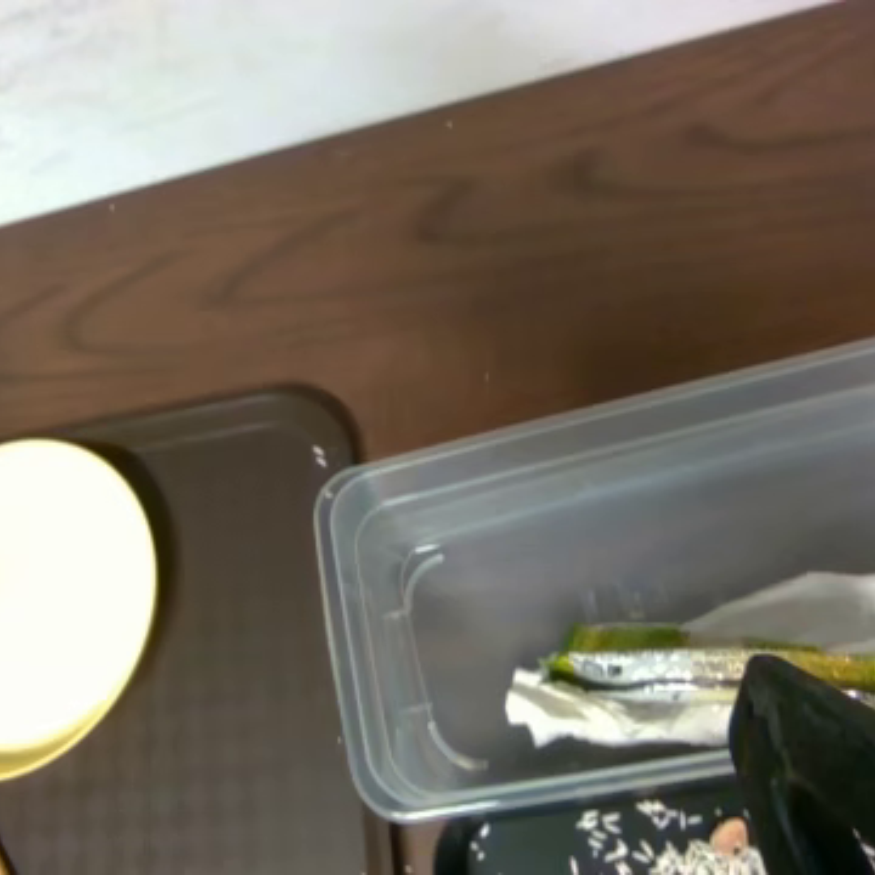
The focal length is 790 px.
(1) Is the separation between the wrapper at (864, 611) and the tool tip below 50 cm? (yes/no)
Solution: Yes.
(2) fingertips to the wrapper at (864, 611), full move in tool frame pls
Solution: 21.5 cm to the right / 12.7 cm down / 19.0 cm forward.
